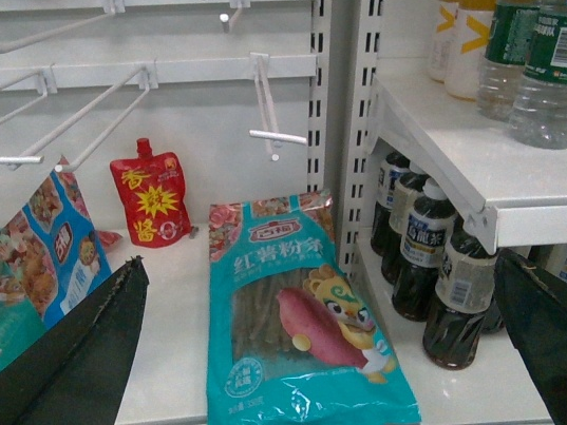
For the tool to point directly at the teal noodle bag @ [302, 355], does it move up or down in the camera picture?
Down from the camera's view.
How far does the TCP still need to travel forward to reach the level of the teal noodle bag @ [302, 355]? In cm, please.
Estimated 21.0 centimetres.
